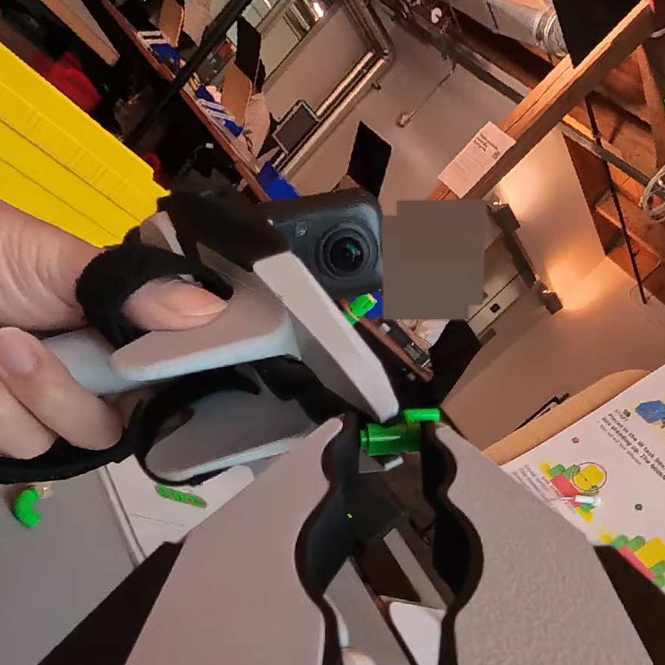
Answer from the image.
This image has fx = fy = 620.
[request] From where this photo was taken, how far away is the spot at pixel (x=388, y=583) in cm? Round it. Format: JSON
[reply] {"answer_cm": 59}
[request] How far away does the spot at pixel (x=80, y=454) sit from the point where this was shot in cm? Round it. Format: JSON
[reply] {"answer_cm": 21}
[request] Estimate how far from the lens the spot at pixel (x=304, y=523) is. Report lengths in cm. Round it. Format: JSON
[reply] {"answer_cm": 10}
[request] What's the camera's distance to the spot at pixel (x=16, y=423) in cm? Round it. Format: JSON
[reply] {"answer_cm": 20}
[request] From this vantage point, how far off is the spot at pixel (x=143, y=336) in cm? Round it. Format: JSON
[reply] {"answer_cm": 18}
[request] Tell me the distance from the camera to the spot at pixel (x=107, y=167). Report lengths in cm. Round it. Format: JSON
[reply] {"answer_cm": 71}
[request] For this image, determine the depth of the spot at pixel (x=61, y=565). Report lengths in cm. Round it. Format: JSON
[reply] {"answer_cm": 31}
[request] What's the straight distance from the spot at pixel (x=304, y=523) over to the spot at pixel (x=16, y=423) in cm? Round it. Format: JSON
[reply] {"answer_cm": 14}
